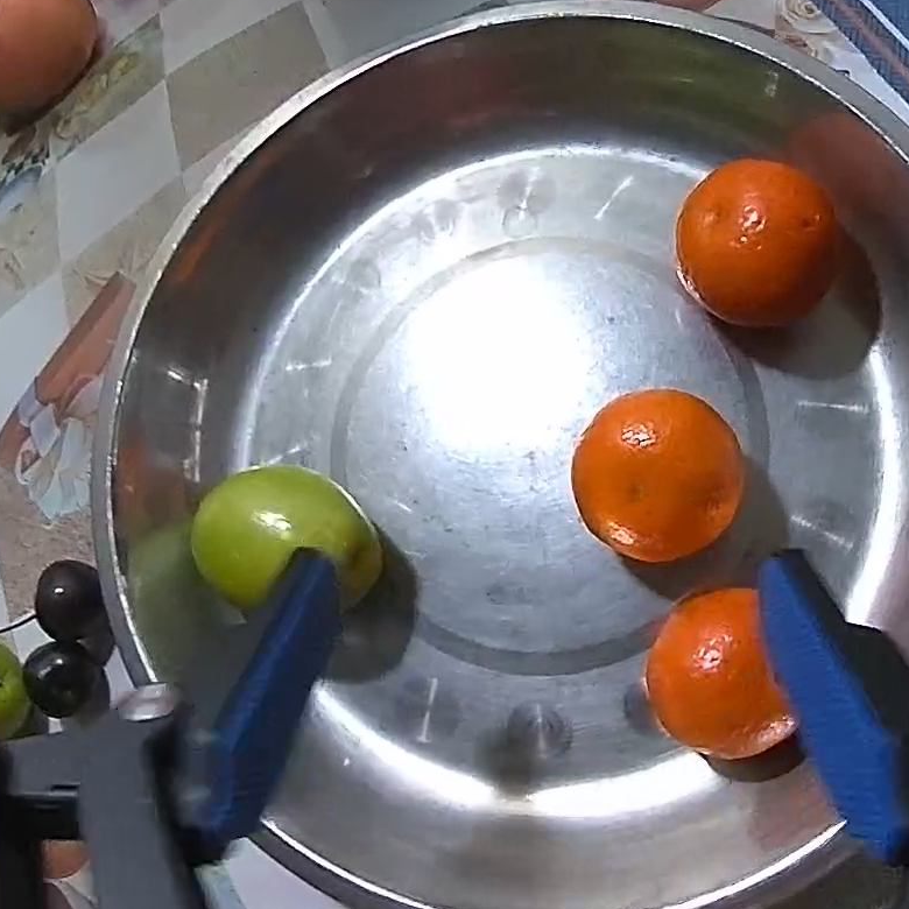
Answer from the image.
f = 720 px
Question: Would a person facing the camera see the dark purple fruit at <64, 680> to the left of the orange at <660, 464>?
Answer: no

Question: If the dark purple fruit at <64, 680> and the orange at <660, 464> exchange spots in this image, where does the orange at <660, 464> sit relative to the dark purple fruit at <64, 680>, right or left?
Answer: left

